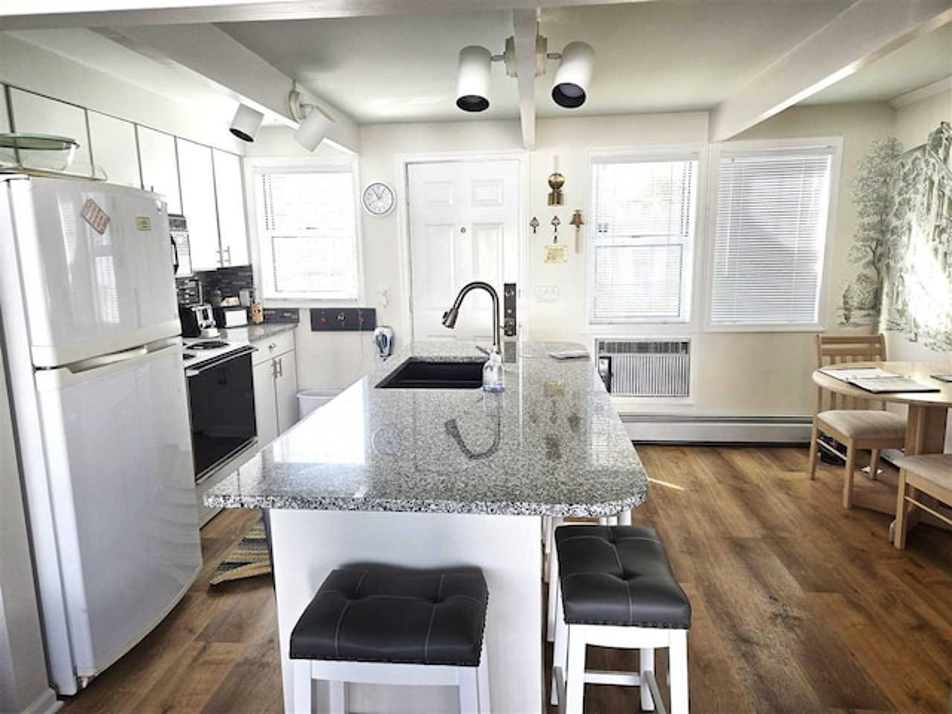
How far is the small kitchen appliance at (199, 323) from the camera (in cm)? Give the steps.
Edges: (180, 321), (216, 321)
Actual size ≈ 22.0 cm
Apparent size = 216 - 180 = 36 px
Focal length ≈ 620 px
Depth = focal length · actual size / apparent size = 620 · 22.0 / 36 = 378.9 cm
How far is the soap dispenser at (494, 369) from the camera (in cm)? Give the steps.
Edges: (494, 346), (493, 392)
Actual size ≈ 16.8 cm
Apparent size = √((494 - 493)² + (392 - 346)²) = 46 px
Depth = focal length · actual size / apparent size = 620 · 16.8 / 46 = 226.4 cm
